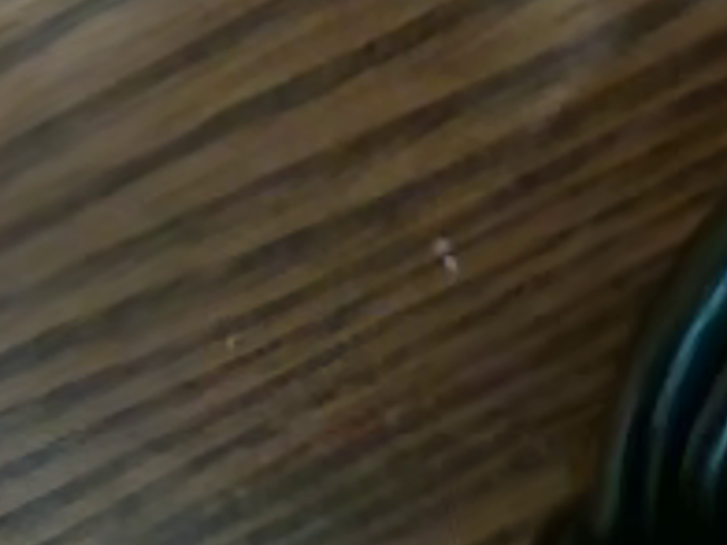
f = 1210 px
The point at 469,324 appears at a camera distance of 0.093 meters.
The point at 506,16 sits 0.084 meters from the camera.
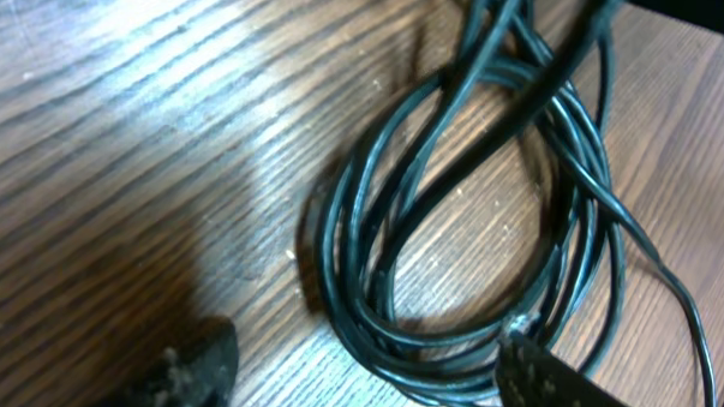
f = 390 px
The point at 300,89 appears at a camera distance of 0.102 meters.
The point at 720,11 sits 0.104 meters from the camera.
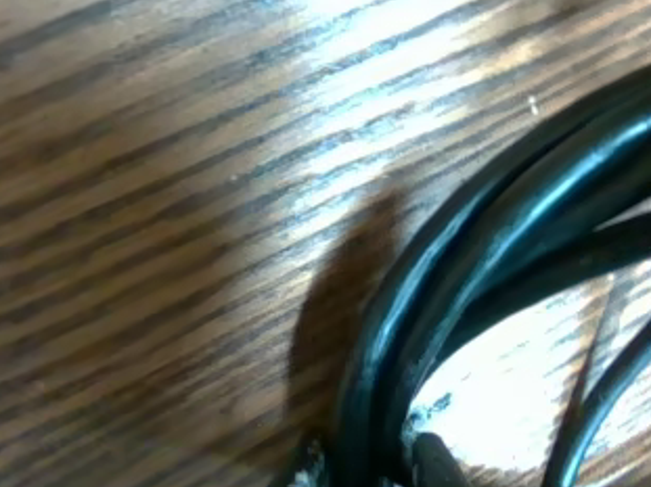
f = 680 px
The point at 5,101 appears at a camera distance of 0.077 meters.
The point at 164,65 sits 0.080 meters from the camera.
